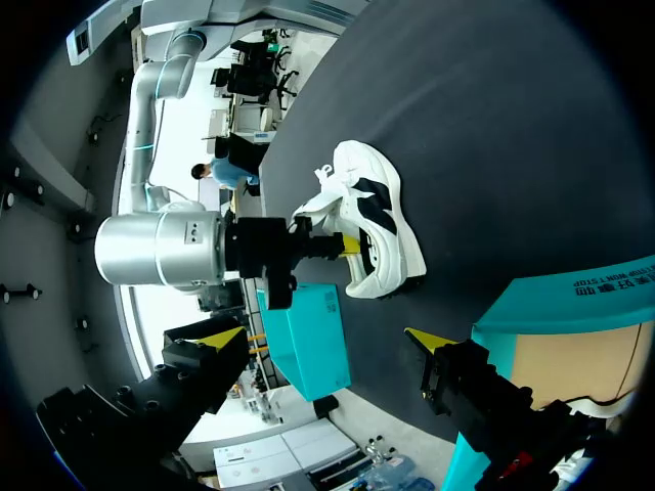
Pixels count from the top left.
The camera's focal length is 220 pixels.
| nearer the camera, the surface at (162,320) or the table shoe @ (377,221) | table shoe @ (377,221) |
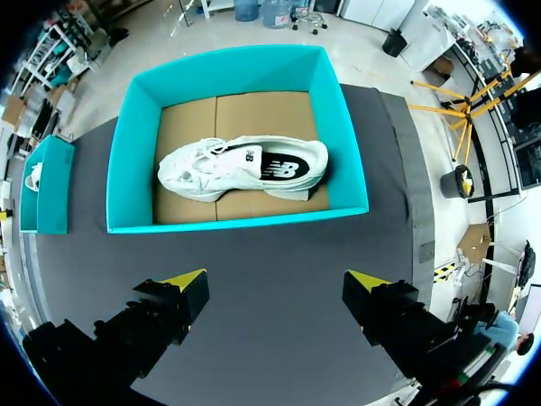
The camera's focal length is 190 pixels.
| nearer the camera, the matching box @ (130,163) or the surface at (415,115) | matching box @ (130,163) |
